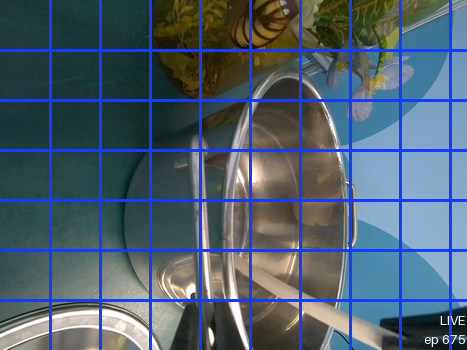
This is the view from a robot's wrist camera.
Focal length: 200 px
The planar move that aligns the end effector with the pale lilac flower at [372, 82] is 15.8 cm right and 8.3 cm up.
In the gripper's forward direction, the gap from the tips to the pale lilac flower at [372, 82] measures 15.2 cm.
